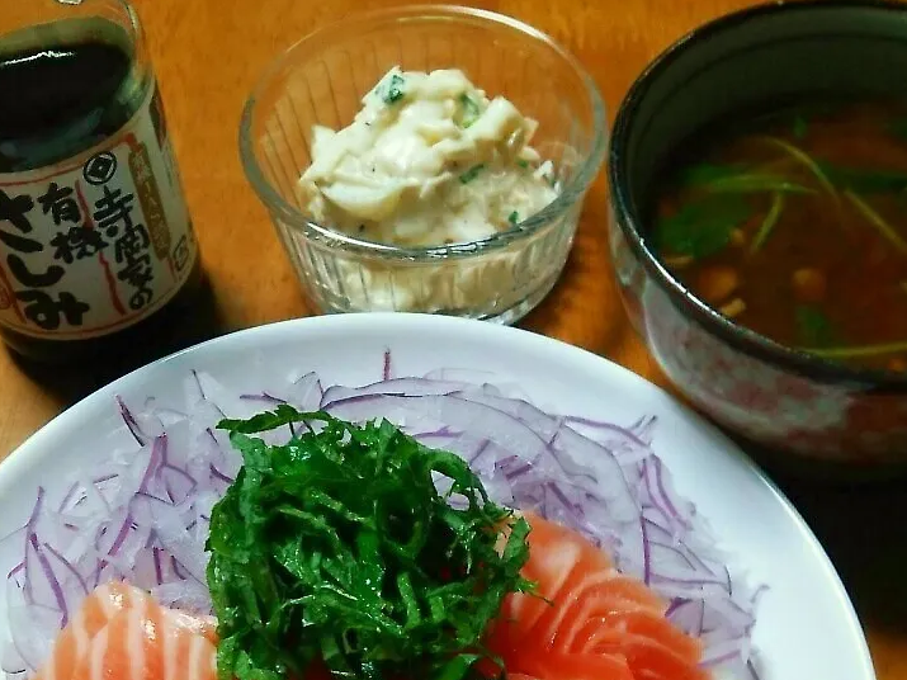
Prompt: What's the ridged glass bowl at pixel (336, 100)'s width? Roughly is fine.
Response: 89 millimeters

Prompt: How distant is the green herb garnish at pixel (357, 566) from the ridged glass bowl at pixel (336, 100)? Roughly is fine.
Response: 166 millimeters

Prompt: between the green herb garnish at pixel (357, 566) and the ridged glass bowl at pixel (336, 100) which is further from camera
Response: The ridged glass bowl

